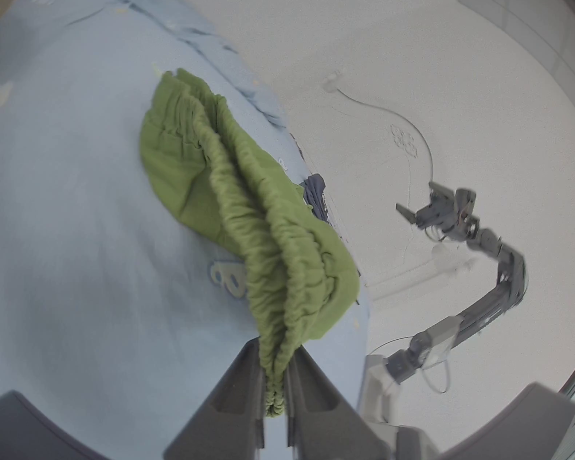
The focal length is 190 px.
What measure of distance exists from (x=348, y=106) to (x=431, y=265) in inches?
39.63

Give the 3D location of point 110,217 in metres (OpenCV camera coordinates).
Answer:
(-0.098, -0.009, 0.079)

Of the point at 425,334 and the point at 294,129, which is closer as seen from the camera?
the point at 425,334

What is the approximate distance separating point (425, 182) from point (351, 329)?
0.825 metres

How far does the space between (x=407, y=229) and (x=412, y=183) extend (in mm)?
237

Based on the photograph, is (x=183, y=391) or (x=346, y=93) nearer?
(x=183, y=391)

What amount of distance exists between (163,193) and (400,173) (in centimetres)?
104.6

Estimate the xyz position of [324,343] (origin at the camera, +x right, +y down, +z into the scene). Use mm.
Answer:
(58, 168, 251)

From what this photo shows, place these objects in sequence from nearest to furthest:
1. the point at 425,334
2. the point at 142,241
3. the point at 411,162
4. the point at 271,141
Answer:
the point at 142,241 → the point at 425,334 → the point at 271,141 → the point at 411,162

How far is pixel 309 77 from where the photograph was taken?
126.0cm

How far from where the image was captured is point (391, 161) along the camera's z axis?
902mm

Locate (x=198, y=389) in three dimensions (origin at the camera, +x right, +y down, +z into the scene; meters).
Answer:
(-0.048, 0.089, 0.077)

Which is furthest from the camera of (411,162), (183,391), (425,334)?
(411,162)

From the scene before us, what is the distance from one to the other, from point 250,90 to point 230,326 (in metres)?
0.745

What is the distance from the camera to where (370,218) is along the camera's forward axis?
919mm

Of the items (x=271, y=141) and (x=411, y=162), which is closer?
(x=271, y=141)

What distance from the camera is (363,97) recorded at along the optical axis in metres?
1.008

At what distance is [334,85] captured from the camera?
110.6cm

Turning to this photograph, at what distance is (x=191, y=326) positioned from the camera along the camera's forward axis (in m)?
0.096

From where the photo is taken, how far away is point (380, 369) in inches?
15.80

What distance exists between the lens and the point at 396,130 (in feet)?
2.963

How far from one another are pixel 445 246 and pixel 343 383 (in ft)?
2.788

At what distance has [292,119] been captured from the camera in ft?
3.985
